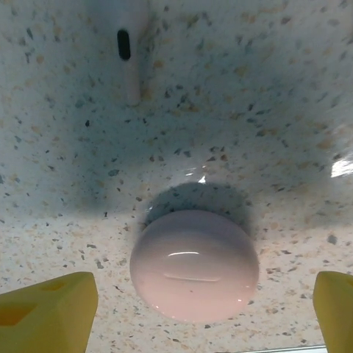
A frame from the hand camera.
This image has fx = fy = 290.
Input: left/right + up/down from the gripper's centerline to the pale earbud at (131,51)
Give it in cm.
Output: left 2.0 cm / up 6.9 cm
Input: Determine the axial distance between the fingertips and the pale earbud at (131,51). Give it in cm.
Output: approximately 1.8 cm
